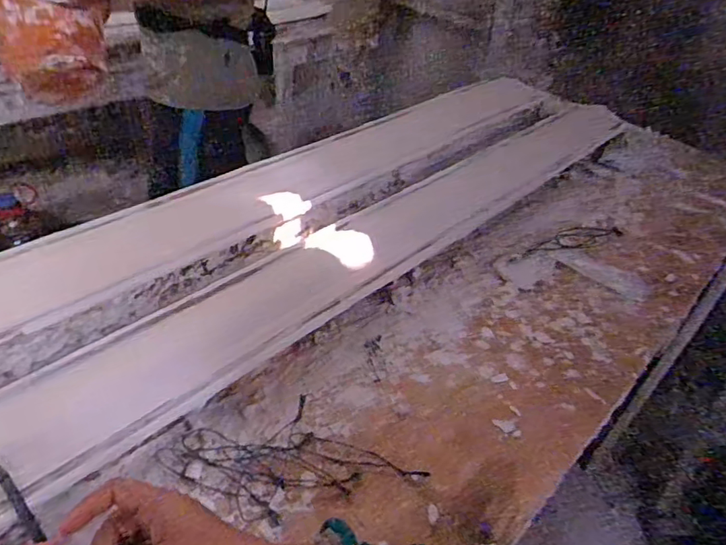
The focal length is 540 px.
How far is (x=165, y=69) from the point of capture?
1255mm

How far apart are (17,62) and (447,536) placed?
3.552 ft

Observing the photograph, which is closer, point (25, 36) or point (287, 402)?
point (287, 402)

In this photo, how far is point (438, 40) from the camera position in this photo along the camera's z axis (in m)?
1.332

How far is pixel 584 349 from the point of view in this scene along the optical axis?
68.3 centimetres

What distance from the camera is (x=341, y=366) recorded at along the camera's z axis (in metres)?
0.618

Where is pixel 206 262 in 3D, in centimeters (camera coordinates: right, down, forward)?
(-20.4, -1.3, 69.8)

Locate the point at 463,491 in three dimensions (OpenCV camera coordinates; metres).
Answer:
(0.095, 0.208, 0.510)

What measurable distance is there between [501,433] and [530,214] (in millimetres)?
532

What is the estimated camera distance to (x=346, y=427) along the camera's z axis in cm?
55.4

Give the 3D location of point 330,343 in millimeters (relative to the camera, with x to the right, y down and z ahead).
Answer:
(-39, 85, 639)

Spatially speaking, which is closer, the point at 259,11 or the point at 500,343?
the point at 500,343

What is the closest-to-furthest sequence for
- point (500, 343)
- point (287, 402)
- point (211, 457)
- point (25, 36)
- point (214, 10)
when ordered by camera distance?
point (211, 457)
point (287, 402)
point (500, 343)
point (25, 36)
point (214, 10)

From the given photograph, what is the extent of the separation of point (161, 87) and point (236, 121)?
18.8 centimetres

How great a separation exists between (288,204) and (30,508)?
48.5 cm

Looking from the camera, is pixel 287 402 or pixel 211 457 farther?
pixel 287 402

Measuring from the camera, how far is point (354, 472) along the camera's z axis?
0.510m

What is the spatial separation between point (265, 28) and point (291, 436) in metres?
1.018

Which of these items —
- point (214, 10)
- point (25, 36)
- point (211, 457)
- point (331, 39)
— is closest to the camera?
point (211, 457)

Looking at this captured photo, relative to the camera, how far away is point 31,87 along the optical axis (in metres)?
1.019

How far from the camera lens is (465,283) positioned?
0.760 m

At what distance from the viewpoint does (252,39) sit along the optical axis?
4.045ft

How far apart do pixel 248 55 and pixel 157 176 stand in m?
0.405
